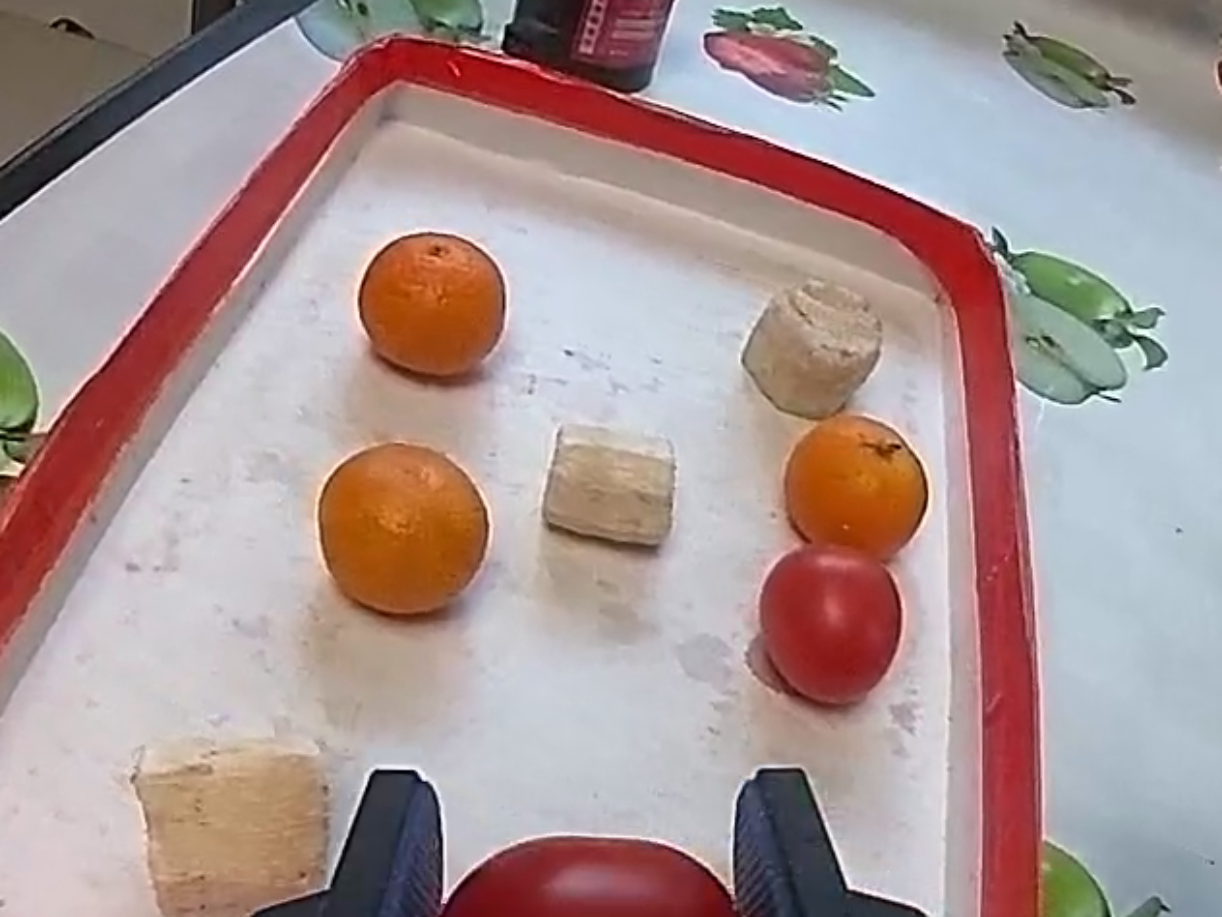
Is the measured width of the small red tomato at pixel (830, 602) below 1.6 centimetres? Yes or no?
no
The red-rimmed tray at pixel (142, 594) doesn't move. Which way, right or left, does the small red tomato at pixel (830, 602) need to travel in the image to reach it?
left
